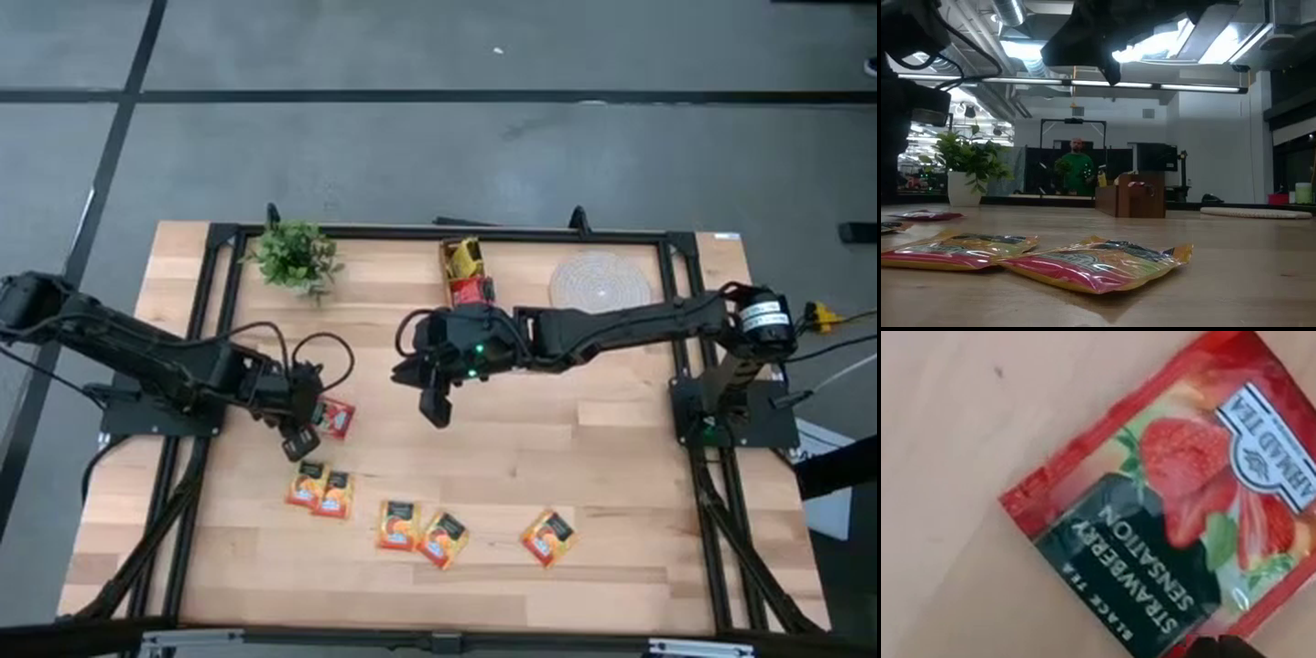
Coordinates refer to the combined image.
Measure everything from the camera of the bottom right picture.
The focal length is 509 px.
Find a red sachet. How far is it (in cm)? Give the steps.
Position in the image: (1194, 508)
Endpoints: (1116, 403), (1281, 605)
Apparent size = √((1281 − 1116)² + (605 − 403)²) = 261 px
Actual size ≈ 6.2 cm
Depth = focal length × actual size / apparent size = 509 × 6.2 / 261 = 12.1 cm
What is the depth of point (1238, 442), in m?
0.119
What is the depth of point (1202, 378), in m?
0.118
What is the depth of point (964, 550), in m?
0.114
